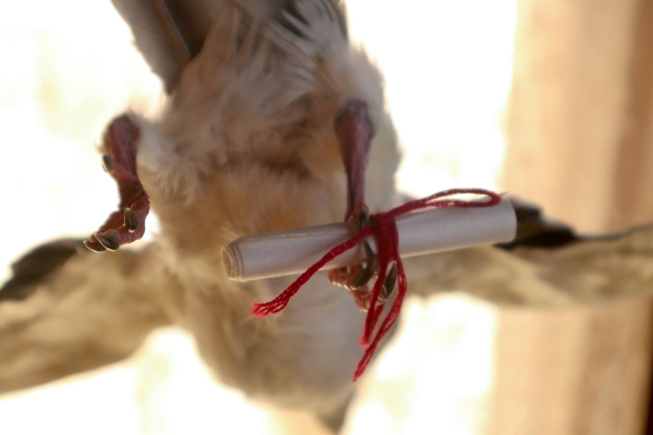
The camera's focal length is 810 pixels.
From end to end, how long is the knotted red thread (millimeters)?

55

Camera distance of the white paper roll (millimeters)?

172

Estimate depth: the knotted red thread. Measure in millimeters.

171

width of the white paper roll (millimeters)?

9

